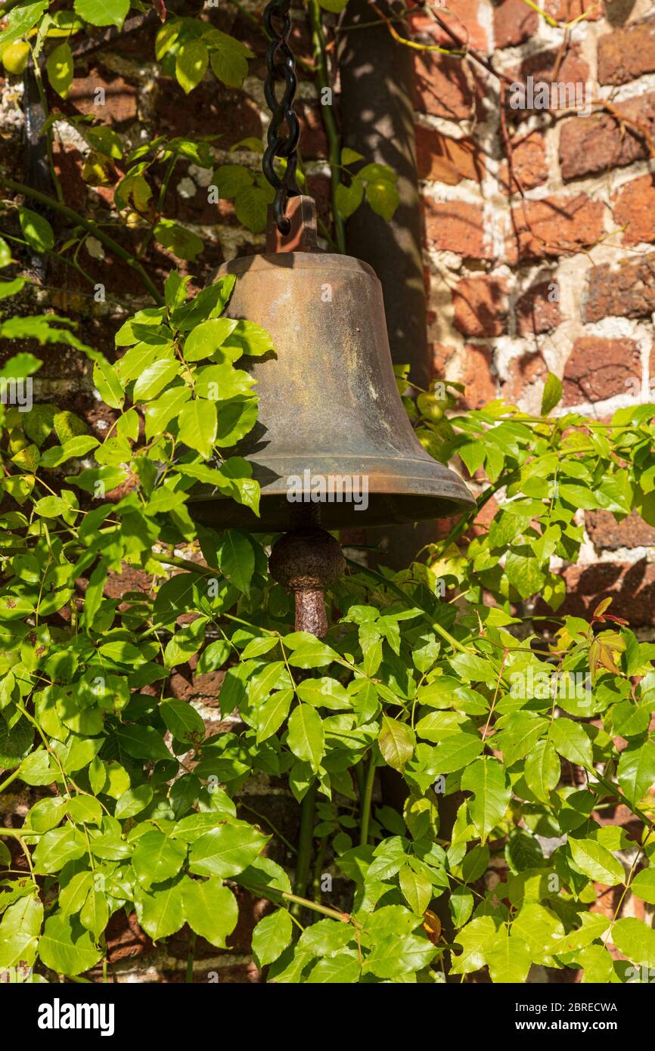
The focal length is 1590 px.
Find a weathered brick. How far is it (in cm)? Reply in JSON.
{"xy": [206, 112], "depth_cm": 189.4}
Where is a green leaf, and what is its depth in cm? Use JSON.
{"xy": [487, 794], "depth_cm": 136.1}
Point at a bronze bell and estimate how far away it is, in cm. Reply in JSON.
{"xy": [325, 403], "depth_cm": 140.1}
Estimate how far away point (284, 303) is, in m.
1.417
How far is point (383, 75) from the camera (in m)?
1.952
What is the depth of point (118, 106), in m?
1.826
